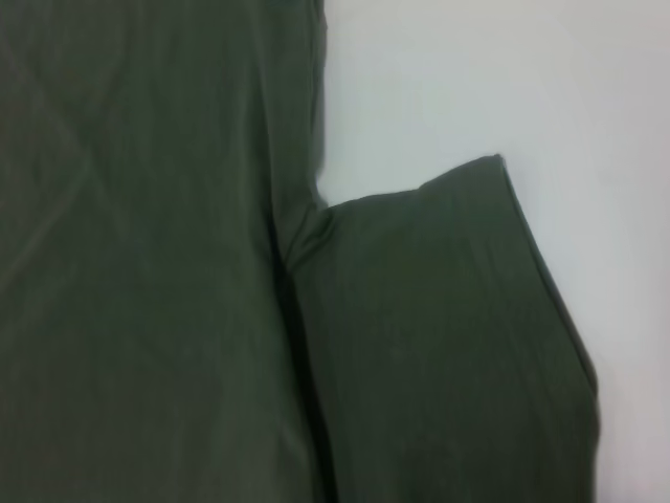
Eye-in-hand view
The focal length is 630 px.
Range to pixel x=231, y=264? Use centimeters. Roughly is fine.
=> 29cm
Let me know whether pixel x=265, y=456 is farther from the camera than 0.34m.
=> nope
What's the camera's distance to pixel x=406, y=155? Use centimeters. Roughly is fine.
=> 27cm
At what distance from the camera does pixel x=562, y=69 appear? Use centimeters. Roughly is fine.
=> 25cm
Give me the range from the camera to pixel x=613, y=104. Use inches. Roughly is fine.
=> 9in
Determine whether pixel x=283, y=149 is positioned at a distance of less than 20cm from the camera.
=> nope
